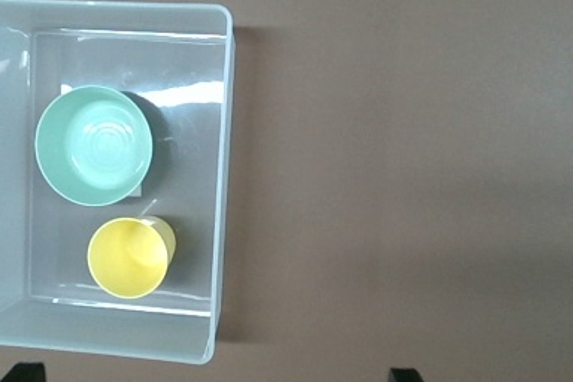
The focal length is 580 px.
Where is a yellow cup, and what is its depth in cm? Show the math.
Position in the image: (129, 249)
Edges: (131, 218), (131, 297)
Span in pixels = 297 - 218 = 79 px
Real span ≈ 7.7 cm
Distance = focal length * real span / span in pixels = 580 * 7.7 / 79 = 56.5 cm
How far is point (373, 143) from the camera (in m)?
0.595
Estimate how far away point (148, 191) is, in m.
0.624
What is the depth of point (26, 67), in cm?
61.6
